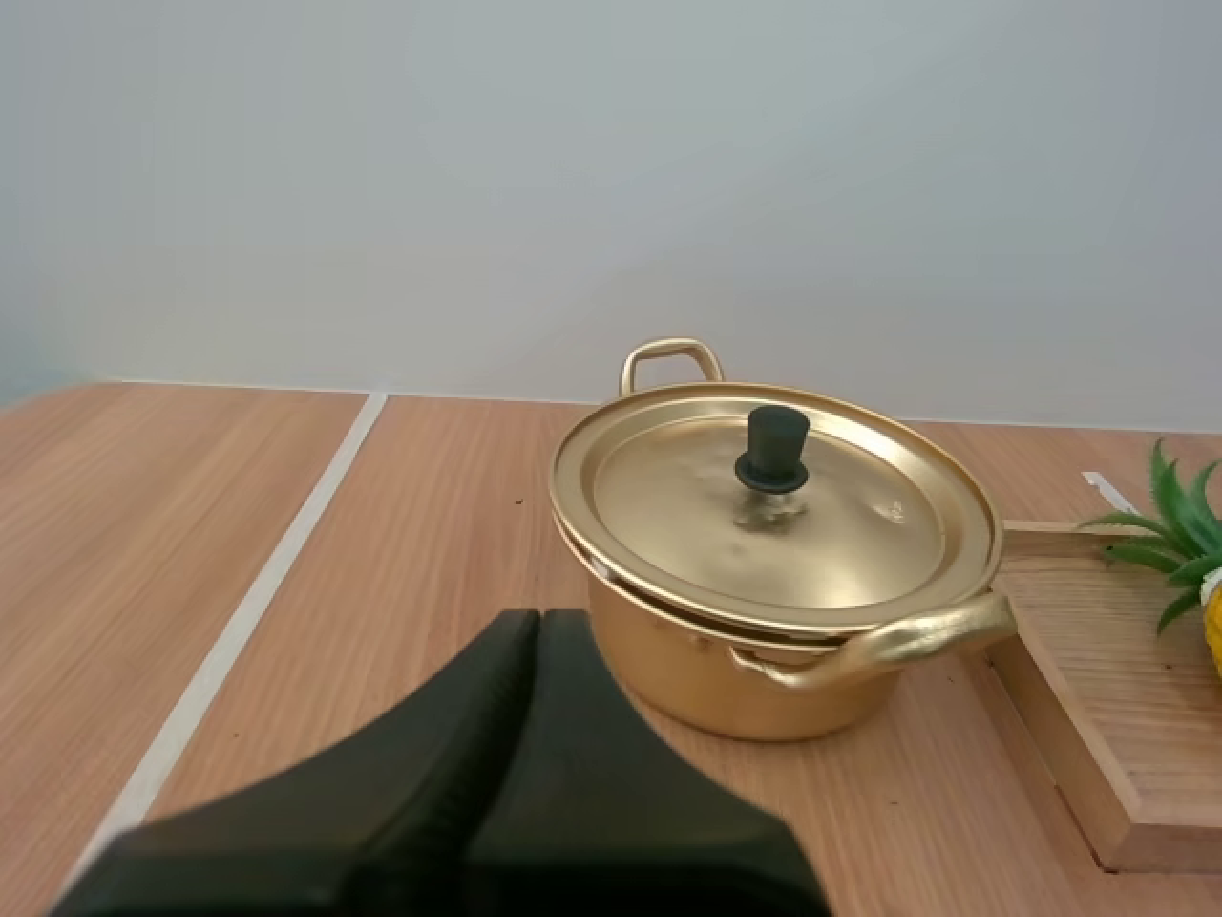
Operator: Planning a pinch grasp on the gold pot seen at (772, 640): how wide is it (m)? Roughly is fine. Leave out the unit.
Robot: 0.16
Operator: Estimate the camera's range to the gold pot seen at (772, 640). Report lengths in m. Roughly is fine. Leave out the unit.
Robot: 0.22
